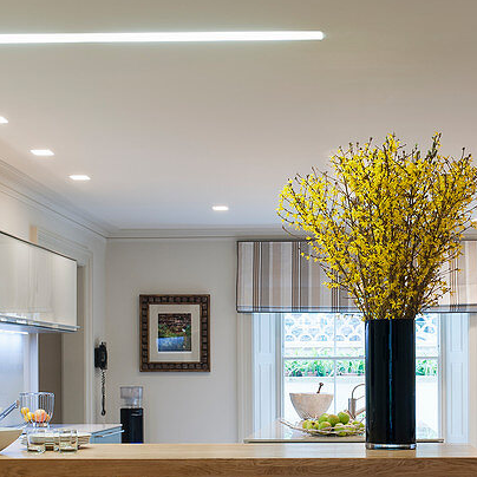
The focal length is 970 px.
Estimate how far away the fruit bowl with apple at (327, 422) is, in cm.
451.2
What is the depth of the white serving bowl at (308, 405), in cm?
536.3
